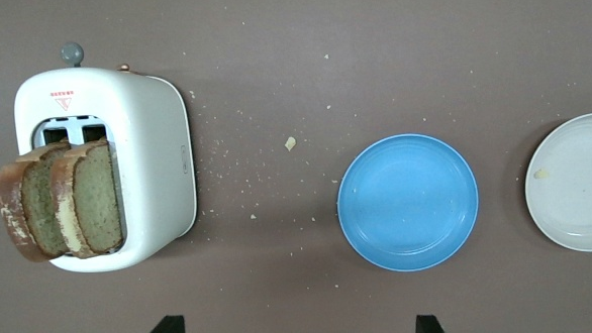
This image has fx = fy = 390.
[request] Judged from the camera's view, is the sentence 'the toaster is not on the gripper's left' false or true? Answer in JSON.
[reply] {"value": "false"}
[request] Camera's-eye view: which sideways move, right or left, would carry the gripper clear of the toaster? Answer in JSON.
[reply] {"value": "right"}
